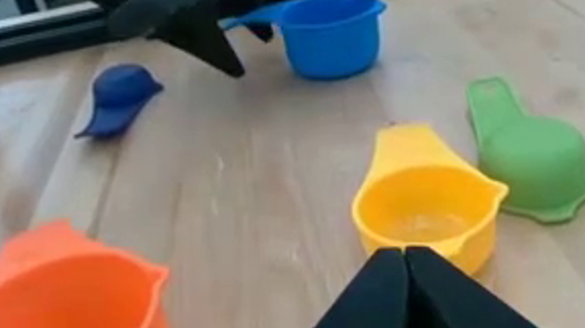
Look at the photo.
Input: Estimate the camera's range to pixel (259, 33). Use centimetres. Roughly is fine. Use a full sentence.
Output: Along the camera's viewing axis, pixel (259, 33) is 57 cm out.
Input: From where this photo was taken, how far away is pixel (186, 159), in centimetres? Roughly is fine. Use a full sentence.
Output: The range from the camera to pixel (186, 159) is 44 cm.
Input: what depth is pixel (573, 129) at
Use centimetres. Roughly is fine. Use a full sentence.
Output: Pixel (573, 129) is at a depth of 33 cm.
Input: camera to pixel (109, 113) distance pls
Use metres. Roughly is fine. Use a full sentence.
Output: Pixel (109, 113) sits 0.52 m from the camera.
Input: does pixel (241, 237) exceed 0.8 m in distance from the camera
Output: No
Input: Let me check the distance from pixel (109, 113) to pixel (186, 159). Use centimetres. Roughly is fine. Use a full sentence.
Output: distance from pixel (109, 113) to pixel (186, 159) is roughly 11 cm
